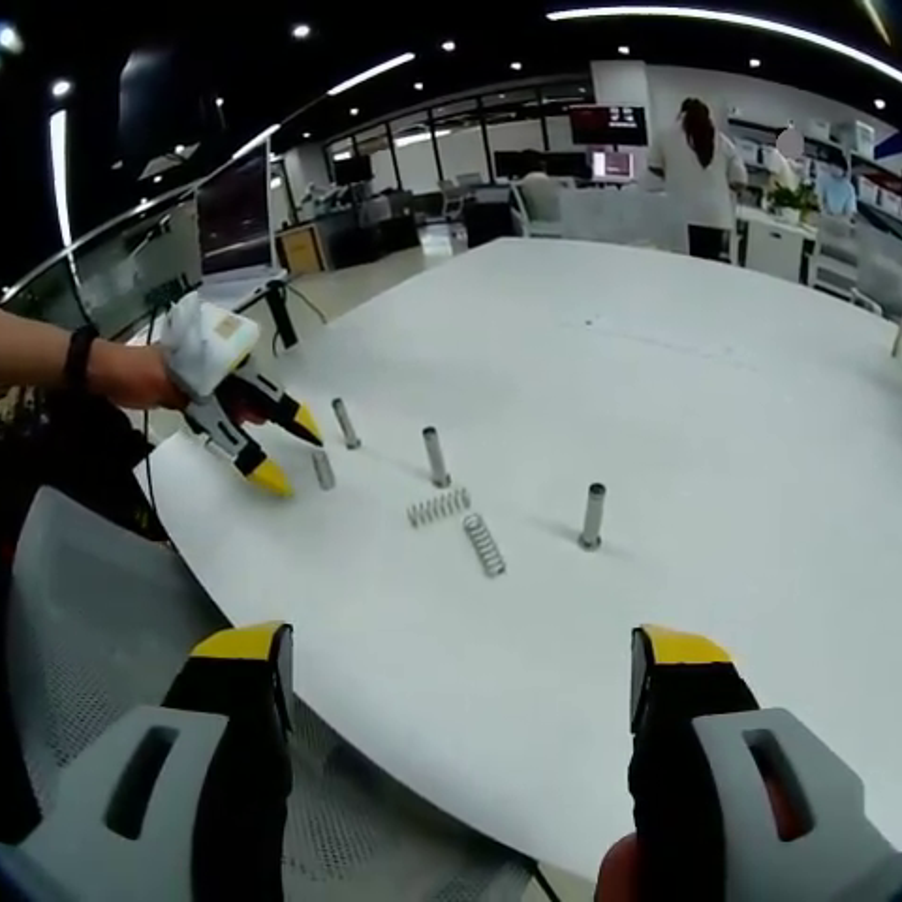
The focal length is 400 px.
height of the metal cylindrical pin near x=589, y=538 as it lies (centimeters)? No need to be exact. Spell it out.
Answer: six centimetres
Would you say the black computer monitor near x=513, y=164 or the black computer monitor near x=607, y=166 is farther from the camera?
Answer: the black computer monitor near x=513, y=164
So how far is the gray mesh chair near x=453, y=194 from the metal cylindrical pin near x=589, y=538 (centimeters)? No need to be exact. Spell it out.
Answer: five hundred seventy-six centimetres
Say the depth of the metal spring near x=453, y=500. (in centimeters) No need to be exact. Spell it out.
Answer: thirty-four centimetres
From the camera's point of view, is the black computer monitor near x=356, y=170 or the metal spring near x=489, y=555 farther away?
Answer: the black computer monitor
